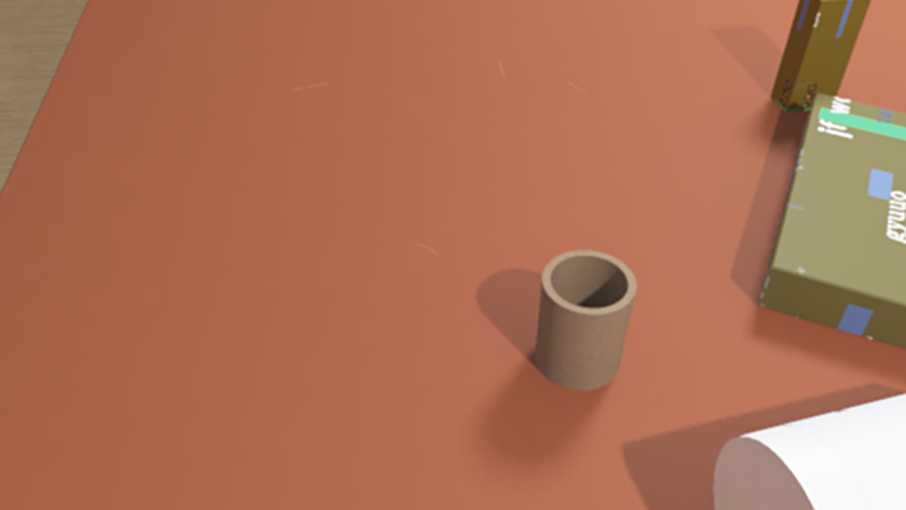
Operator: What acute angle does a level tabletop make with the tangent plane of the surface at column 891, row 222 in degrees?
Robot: 0
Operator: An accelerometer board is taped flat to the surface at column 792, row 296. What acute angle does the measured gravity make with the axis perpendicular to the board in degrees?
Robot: 90
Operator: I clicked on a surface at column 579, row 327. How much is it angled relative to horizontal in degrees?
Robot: 90
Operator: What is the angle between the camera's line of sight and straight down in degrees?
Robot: 49
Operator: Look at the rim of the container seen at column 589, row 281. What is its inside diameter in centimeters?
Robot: 3
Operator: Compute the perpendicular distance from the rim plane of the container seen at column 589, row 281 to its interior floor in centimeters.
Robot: 4
